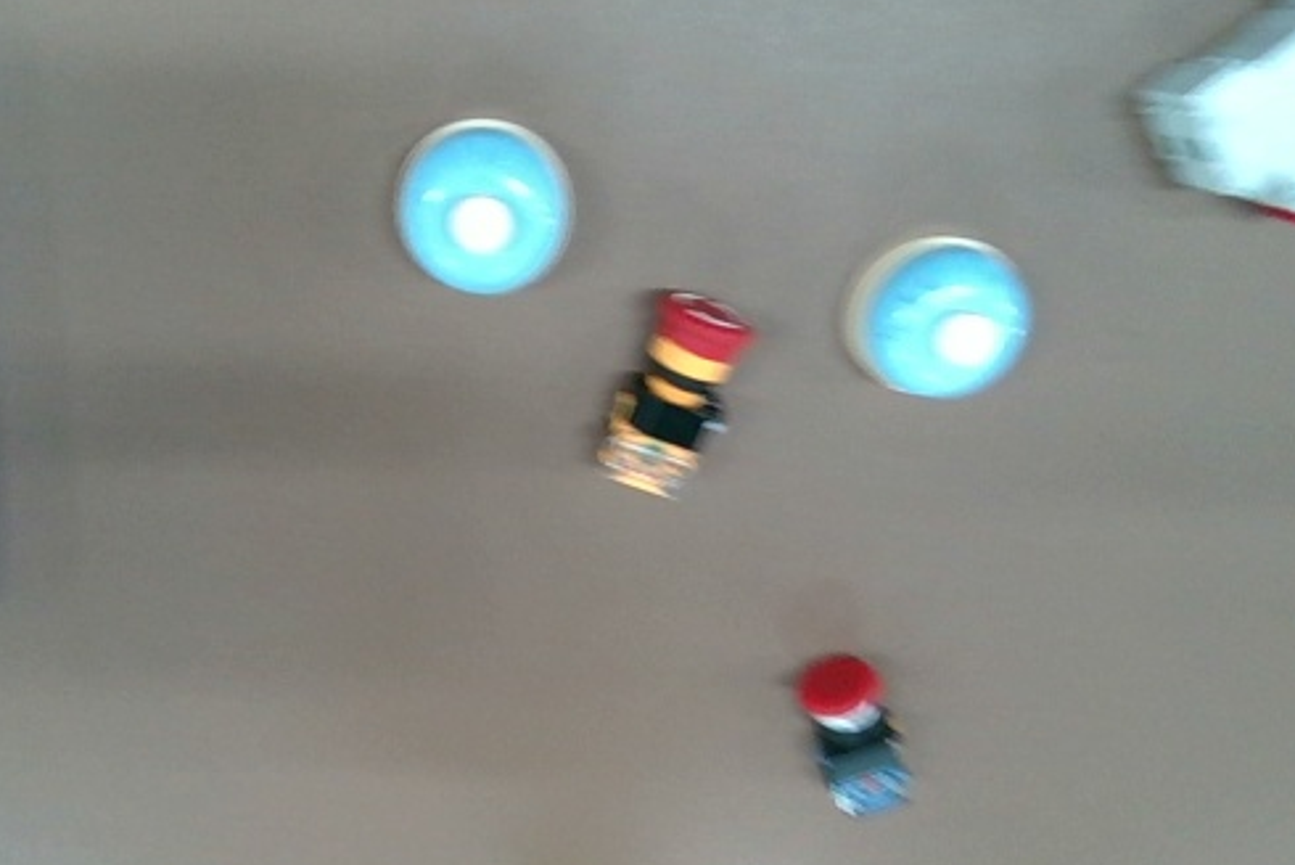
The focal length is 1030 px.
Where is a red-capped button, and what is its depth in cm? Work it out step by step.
Location: (836, 686)
Endpoints: (803, 699), (877, 671)
Size in the image = sqrt((877 - 803)^2 + (699 - 671)^2) = 79 px
Actual size ≈ 3.7 cm
Distance from the camera = focal length * actual size / size in the image = 1030 * 3.7 / 79 = 48.2 cm
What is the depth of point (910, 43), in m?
0.369
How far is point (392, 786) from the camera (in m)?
0.533
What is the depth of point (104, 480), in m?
0.449
